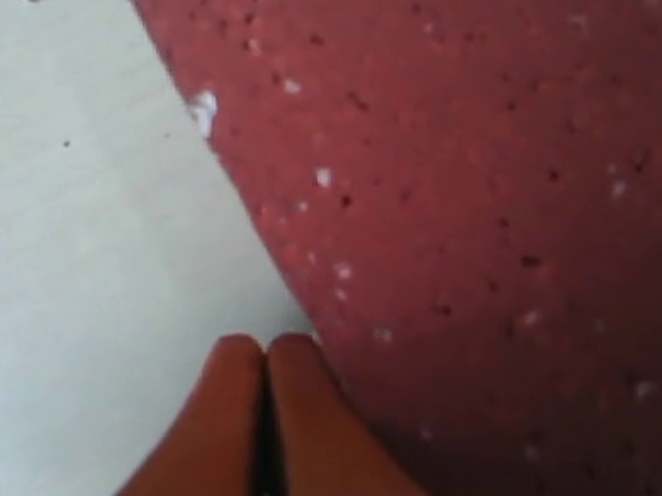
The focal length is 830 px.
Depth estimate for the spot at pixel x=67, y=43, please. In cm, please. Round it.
14 cm

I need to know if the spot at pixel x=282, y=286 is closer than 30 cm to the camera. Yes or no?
yes

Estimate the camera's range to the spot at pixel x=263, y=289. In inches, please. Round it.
6 in

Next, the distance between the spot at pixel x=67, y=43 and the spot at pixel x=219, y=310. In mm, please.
54 mm

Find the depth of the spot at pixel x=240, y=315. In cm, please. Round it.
14 cm

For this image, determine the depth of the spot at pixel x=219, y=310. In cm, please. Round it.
14 cm

